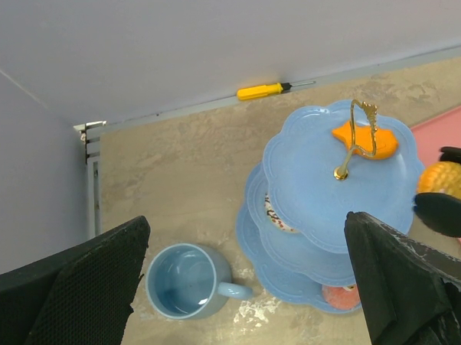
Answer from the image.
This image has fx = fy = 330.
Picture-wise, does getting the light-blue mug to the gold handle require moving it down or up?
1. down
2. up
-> 2
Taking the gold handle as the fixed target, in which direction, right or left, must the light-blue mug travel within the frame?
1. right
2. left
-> 1
